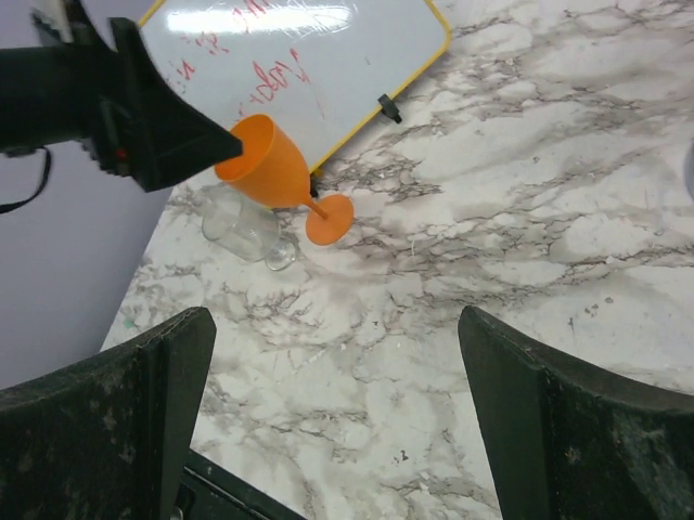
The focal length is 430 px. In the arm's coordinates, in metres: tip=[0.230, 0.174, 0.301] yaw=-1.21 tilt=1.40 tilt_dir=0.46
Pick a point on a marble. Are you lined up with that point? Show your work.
Marble: at (524, 197)
Where the gripper would land if it went straight down: (511, 421)
Gap right in the image ~ 0.054 m
Gap up in the image ~ 0.214 m
Image right, in the arm's axes = (cos(yaw), sin(yaw)) = (cos(-1.21), sin(-1.21)) = (0.353, -0.936)
Image up, in the arm's axes = (-sin(yaw), cos(yaw)) = (0.936, 0.353)
Move = gap right * image right + gap up * image up = 0.054 * (0.353, -0.936) + 0.214 * (0.936, 0.353) = (0.219, 0.025) m
Target = tip + move = (0.230, 0.174) + (0.219, 0.025) = (0.449, 0.199) m
Distance to move = sqrt(0.219**2 + 0.025**2) = 0.220 m
Lined up (within 0.02 m)? 0.220 >= 0.02, so no
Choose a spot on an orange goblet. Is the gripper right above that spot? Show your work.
Orange goblet: at (271, 172)
Where the gripper would land if it went straight down: (511, 421)
Gap right in the image ~ -0.158 m
Gap up in the image ~ 0.232 m
Image right, in the arm's axes = (cos(yaw), sin(yaw)) = (cos(-1.21), sin(-1.21)) = (0.353, -0.936)
Image up, in the arm's axes = (-sin(yaw), cos(yaw)) = (0.936, 0.353)
Move = gap right * image right + gap up * image up = -0.158 * (0.353, -0.936) + 0.232 * (0.936, 0.353) = (0.161, 0.230) m
Target = tip + move = (0.230, 0.174) + (0.161, 0.230) = (0.391, 0.404) m
Distance to move = sqrt(0.161**2 + 0.230**2) = 0.281 m
Lined up (within 0.02 m)? 0.281 >= 0.02, so no
